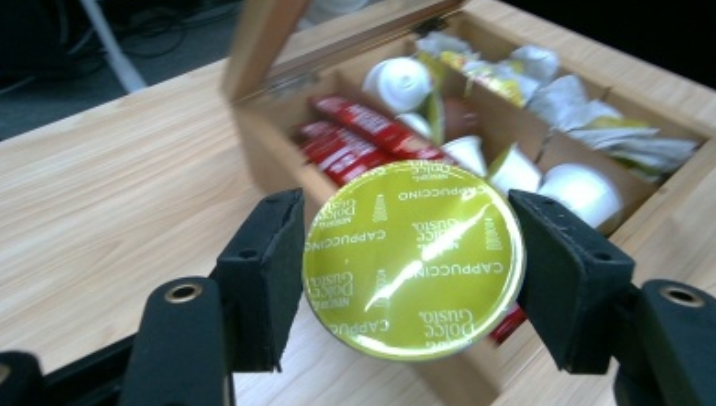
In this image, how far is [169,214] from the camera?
30.0 cm

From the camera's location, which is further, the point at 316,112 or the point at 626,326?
the point at 316,112

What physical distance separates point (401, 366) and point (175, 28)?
205.3cm

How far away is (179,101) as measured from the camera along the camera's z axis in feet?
1.28

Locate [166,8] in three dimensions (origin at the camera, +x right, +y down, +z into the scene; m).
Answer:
(-0.955, -0.970, 1.960)

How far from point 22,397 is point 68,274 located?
26.6 cm

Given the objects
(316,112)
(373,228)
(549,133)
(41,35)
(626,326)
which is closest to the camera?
(626,326)

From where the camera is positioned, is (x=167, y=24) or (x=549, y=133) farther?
(x=167, y=24)

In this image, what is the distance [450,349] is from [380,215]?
3.0cm

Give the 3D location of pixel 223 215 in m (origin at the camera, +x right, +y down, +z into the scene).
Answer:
(-0.101, 0.010, 0.299)

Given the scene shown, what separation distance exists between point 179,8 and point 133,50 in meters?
0.40

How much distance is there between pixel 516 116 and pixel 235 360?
0.25 meters

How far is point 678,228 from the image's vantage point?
28.8 centimetres

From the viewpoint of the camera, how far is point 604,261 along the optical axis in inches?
2.51

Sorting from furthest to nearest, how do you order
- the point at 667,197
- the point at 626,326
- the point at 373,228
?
the point at 667,197 → the point at 373,228 → the point at 626,326

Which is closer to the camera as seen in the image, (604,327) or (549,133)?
(604,327)

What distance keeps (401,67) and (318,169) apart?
11.1cm

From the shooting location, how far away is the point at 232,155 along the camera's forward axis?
1.115ft

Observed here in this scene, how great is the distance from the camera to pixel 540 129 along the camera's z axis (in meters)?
0.25

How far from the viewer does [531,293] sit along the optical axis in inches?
3.21

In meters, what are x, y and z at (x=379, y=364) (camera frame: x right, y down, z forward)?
(0.012, 0.093, 0.231)

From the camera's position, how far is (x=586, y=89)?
28.2cm

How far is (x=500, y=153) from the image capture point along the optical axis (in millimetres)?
280
